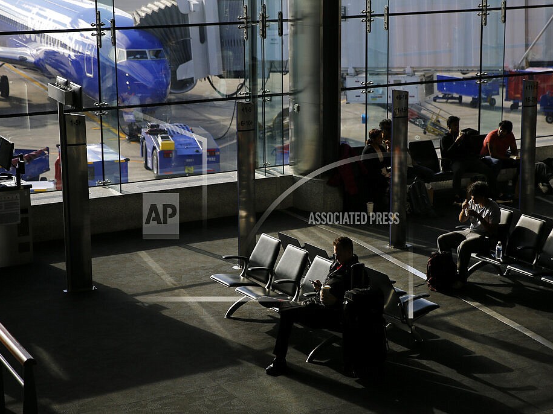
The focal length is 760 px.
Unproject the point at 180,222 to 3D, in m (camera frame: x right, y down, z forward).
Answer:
(-1.58, 0.25, 12.54)

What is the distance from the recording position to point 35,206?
36.9 ft

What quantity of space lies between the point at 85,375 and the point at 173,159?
6.57 m

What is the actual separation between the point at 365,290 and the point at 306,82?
22.4 feet

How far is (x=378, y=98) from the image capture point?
14326 millimetres

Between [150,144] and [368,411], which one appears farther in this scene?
[150,144]

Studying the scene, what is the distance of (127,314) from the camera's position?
8.43 m

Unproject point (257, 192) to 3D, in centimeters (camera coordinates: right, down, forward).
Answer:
(-32, -24, 1315)

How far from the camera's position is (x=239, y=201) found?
10.0 metres

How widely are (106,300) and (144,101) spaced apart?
4467 millimetres

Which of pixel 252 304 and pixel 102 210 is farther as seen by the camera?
pixel 102 210

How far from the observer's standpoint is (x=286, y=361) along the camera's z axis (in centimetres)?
704

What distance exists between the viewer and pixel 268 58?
13187 millimetres

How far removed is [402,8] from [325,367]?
9205 mm

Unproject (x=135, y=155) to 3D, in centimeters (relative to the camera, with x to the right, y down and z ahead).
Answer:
(-232, -85, 1256)

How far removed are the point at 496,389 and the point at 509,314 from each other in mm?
1967

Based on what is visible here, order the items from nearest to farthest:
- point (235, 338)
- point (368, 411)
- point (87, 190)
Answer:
point (368, 411) < point (235, 338) < point (87, 190)

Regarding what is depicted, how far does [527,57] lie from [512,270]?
10.4 meters

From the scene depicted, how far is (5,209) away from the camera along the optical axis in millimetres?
10156

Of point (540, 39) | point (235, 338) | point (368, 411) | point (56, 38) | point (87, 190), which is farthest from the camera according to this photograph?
point (540, 39)

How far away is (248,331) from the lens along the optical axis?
25.8 ft

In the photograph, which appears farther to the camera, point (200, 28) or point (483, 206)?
point (200, 28)

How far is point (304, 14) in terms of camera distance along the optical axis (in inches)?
494
